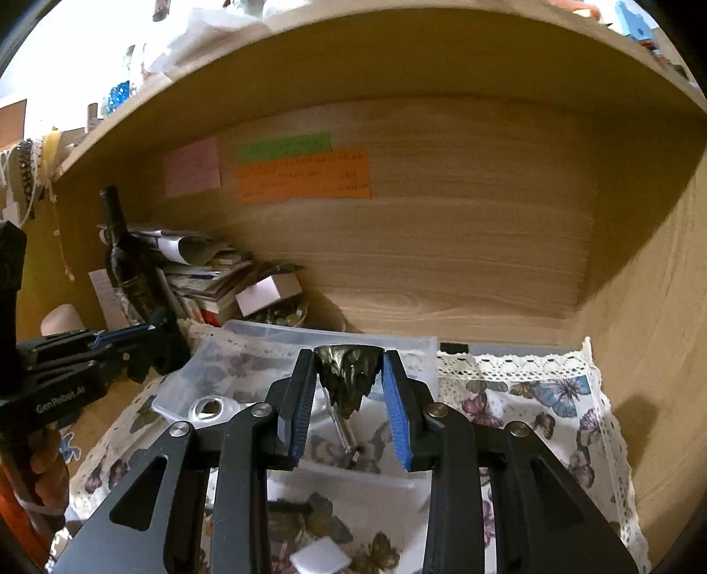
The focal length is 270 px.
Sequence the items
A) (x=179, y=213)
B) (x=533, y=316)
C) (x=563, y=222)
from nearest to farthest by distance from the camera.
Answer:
(x=563, y=222)
(x=533, y=316)
(x=179, y=213)

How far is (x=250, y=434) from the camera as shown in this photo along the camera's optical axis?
2.59 inches

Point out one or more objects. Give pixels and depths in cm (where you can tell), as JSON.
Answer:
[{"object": "white square adapter", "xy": [321, 561]}, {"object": "white tape roll", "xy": [210, 408], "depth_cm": 24.8}, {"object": "butterfly cloth", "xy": [553, 397], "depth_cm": 24.2}]

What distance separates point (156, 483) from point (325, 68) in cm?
25.7

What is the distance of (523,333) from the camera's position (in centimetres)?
35.2

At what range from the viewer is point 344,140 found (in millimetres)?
304

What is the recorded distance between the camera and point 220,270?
348 millimetres

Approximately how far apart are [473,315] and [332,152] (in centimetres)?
29.7

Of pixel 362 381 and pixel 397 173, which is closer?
pixel 362 381

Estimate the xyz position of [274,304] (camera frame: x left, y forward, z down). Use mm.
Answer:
(104, 383, 17)

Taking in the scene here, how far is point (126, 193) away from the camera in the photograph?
38.5 cm

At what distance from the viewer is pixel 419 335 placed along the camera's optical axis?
0.407 metres

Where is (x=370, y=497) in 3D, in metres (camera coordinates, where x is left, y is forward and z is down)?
(-0.021, 0.191, 0.181)

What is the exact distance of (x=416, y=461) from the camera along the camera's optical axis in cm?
6.3

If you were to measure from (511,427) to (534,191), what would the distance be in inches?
12.45

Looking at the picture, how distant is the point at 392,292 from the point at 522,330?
213mm

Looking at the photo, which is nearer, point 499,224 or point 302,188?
point 499,224

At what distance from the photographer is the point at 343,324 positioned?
43.7 centimetres
